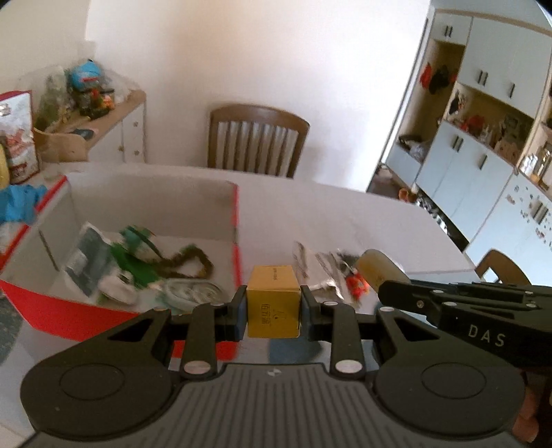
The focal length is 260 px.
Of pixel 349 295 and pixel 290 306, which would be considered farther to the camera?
pixel 349 295

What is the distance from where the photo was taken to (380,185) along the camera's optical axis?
2.681 m

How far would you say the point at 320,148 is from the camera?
1.297 m

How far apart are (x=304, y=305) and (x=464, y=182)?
2.465m

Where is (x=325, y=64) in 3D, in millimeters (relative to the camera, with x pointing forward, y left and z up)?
(1005, -243, 768)

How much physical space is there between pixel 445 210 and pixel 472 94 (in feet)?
4.269

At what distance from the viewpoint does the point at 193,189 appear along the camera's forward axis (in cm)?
34.9

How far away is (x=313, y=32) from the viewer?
896 millimetres

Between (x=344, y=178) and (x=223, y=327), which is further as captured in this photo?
(x=344, y=178)

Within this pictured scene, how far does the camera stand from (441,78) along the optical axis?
2147 mm

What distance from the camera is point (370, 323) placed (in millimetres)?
90

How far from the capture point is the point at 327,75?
1042 mm

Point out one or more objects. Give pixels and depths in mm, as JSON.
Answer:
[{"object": "red box", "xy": [195, 210], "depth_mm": 369}, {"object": "worktop", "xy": [345, 214], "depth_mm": 561}]

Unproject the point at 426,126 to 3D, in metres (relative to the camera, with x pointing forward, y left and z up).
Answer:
(2.552, -1.864, 1.250)

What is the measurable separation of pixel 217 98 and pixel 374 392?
121.5 centimetres

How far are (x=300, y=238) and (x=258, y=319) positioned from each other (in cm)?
34.2

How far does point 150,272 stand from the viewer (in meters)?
0.322

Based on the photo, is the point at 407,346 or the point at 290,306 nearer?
the point at 407,346
